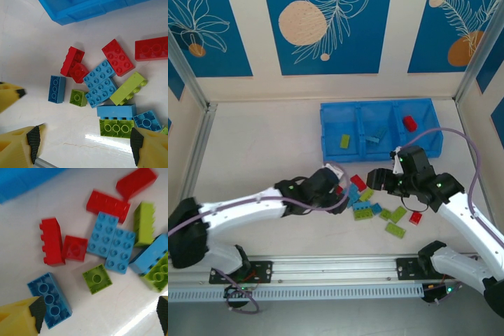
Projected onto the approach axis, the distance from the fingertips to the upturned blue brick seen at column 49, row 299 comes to 0.064 meters.
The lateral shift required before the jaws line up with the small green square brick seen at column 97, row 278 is 0.003 meters to the left.
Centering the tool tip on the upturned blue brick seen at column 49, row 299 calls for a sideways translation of 0.065 meters to the left.
